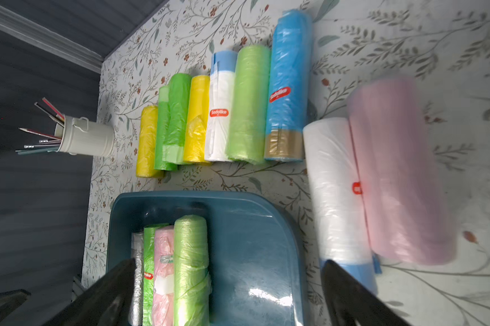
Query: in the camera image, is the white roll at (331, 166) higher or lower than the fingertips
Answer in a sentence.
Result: The white roll at (331, 166) is higher in the camera image.
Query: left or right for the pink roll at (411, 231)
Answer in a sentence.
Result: That's right.
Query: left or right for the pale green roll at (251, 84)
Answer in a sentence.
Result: That's right.
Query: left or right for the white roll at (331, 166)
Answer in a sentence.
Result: That's right.
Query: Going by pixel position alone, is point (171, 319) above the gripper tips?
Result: No.
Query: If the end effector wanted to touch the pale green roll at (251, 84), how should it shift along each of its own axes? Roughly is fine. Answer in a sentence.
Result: The gripper should go 0.02 m right, 0.07 m up and 0.18 m forward.
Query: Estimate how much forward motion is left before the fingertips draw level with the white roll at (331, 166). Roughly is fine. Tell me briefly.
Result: 0.09 m along the approach axis.
